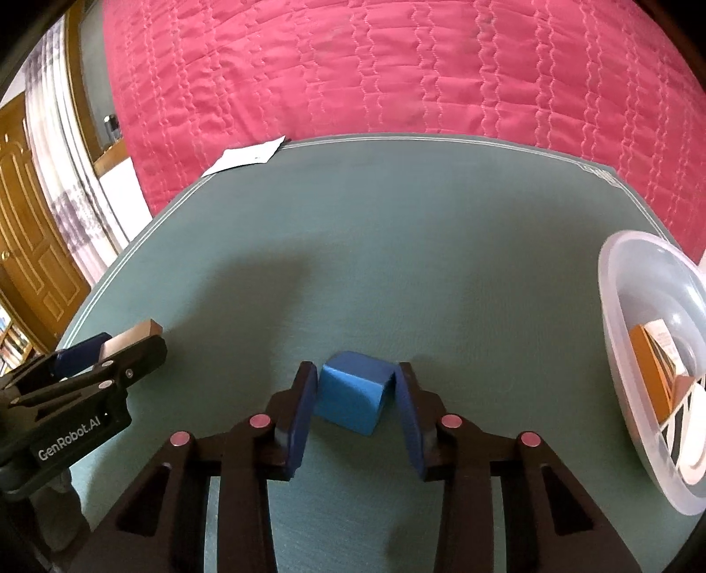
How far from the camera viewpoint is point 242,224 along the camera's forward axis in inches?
10.07

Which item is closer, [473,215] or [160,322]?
[160,322]

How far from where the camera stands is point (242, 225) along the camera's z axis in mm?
254

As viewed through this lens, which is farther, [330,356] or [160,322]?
[160,322]

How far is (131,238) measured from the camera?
134.1cm

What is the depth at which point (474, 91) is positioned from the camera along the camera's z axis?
310 mm

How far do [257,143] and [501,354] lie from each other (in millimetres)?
551

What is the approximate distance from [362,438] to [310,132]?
1.620 ft

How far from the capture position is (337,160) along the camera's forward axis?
1.095 ft

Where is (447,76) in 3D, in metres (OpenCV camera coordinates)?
(0.149, -0.351, 0.304)

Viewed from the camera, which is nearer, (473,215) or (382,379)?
(382,379)

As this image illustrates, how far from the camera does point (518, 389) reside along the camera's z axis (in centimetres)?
11.4

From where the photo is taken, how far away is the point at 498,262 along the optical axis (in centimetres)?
17.3

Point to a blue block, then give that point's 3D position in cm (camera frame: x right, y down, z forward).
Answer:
[354, 397], at (0.0, 4.3, 11.2)

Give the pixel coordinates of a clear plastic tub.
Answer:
(618,335)

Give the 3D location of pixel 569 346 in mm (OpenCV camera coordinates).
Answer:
(128, 28, 122)

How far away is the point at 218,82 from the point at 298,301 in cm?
53.6

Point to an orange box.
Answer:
(657,370)

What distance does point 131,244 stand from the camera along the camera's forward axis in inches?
11.52

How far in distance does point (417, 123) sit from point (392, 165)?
6.58 inches
